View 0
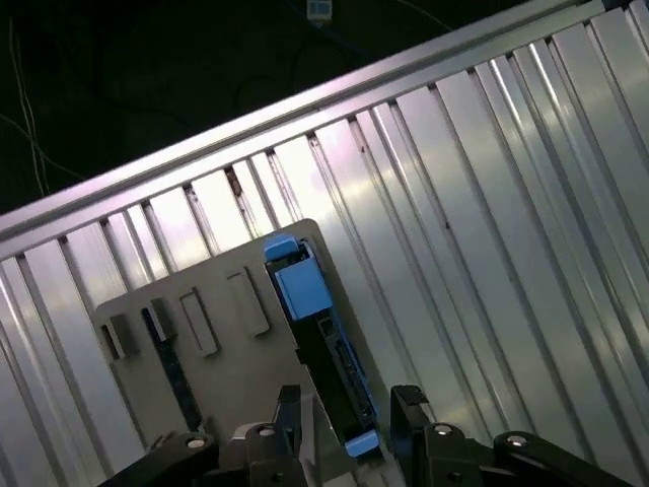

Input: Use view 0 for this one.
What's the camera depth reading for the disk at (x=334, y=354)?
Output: approximately 8.0 inches
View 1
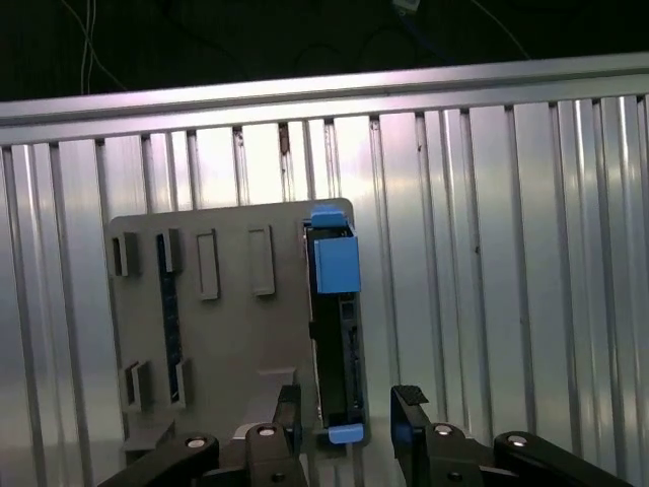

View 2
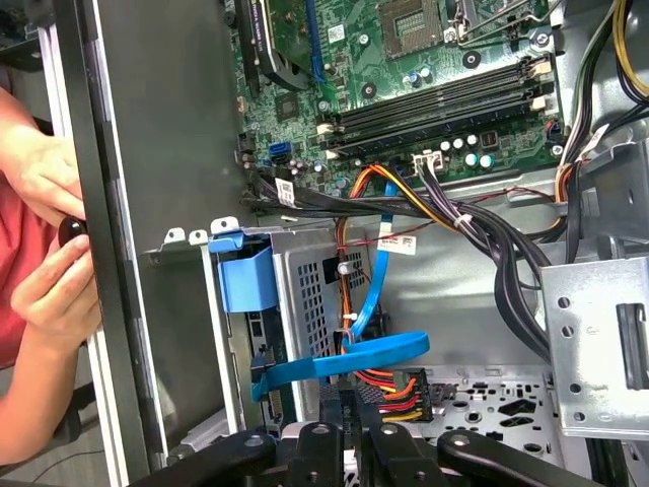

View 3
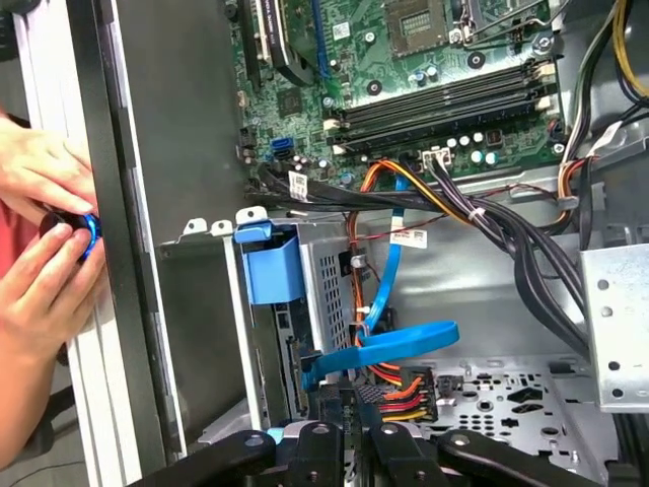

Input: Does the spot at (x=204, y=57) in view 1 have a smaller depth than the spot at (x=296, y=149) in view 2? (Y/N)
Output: N
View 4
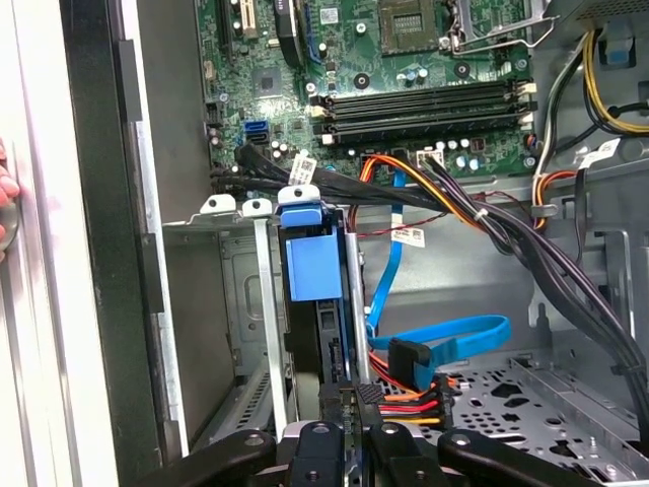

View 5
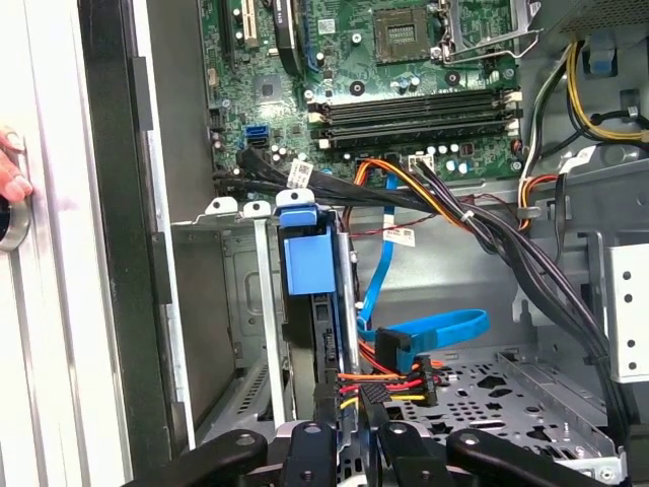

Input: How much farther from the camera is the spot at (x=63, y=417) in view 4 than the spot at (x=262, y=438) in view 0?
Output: 9.1 inches
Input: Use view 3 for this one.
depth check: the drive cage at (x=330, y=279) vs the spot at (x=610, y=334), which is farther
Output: the drive cage at (x=330, y=279)
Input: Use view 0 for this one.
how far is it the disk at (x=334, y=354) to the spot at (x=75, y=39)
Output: approximately 55.3 inches
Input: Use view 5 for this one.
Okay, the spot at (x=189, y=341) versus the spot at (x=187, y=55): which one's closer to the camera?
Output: the spot at (x=189, y=341)
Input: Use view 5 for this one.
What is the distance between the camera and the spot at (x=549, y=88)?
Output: approximately 12.0 inches
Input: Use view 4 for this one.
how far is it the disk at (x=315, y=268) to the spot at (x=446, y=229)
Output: approximately 7.3 inches
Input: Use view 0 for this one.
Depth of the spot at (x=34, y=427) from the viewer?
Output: approximately 13.7 inches
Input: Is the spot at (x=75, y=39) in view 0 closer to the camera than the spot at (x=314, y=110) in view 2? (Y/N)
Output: N
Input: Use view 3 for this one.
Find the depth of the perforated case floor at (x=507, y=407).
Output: approximately 9.8 inches
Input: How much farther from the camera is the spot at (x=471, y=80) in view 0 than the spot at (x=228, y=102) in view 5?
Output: 2.0 inches
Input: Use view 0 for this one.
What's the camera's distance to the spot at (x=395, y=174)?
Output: approximately 14.4 inches
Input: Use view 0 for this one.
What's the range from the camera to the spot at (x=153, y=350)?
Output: approximately 13.6 inches
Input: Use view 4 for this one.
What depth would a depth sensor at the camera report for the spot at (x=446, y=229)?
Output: approximately 12.7 inches
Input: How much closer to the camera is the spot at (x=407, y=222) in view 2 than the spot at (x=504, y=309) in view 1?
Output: 3.5 inches
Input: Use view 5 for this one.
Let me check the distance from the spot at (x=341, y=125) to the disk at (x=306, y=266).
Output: approximately 6.6 inches
